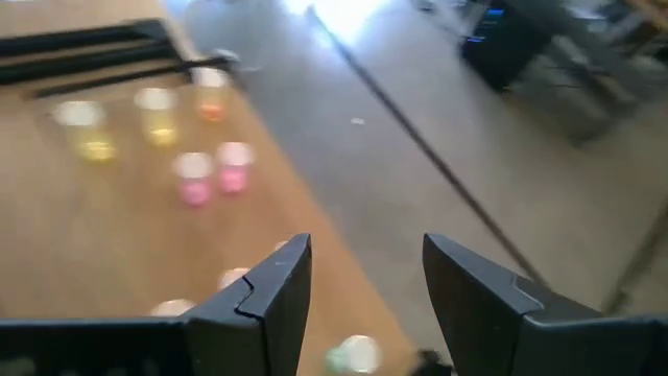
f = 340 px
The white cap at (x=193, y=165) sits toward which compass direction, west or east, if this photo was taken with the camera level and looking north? west
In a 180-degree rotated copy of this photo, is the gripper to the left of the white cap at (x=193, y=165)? yes
